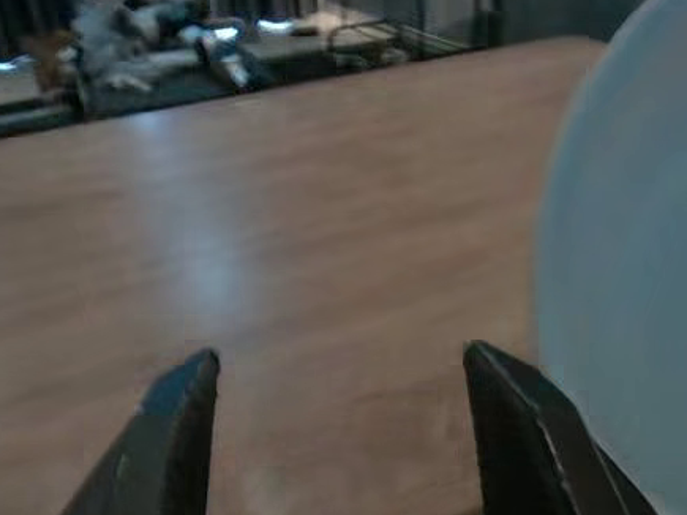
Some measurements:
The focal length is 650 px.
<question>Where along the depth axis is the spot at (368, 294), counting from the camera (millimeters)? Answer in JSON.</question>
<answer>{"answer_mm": 365}</answer>
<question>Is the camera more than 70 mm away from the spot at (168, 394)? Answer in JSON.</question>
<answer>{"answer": true}</answer>
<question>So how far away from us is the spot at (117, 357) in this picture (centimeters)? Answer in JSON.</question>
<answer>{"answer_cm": 32.5}</answer>
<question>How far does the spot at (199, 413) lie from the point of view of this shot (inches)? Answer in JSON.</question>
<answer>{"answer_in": 4.0}</answer>
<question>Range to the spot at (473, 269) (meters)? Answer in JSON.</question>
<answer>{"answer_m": 0.384}</answer>
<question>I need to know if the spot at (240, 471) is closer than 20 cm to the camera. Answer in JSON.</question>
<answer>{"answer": false}</answer>
